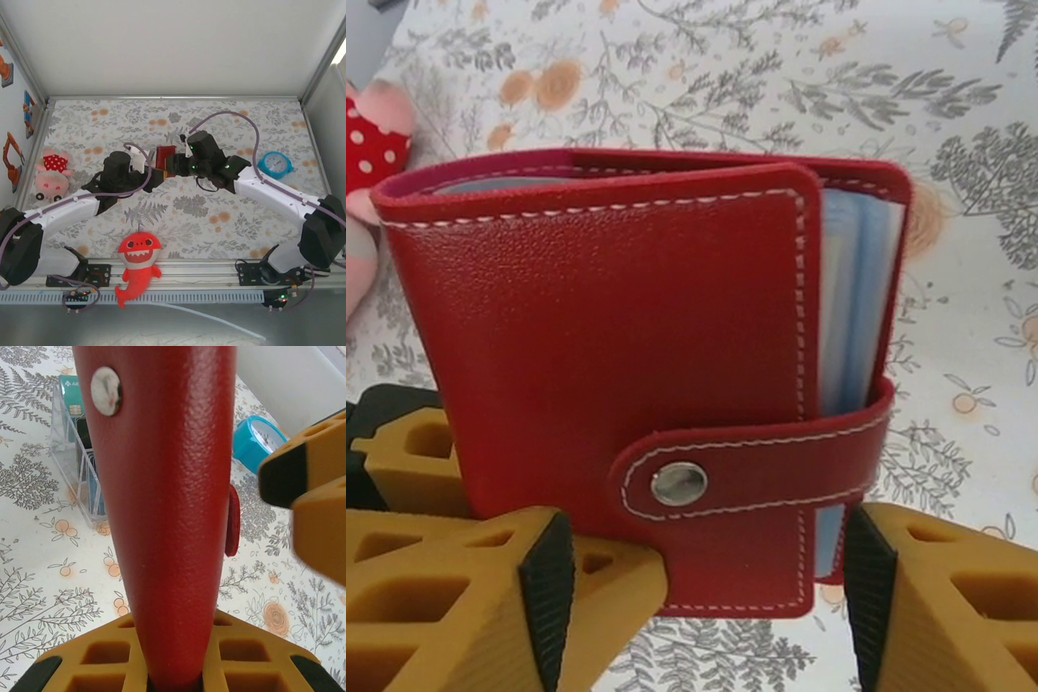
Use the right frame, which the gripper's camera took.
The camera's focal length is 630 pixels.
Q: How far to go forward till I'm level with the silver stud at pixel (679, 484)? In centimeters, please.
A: Approx. 1.6 centimeters.
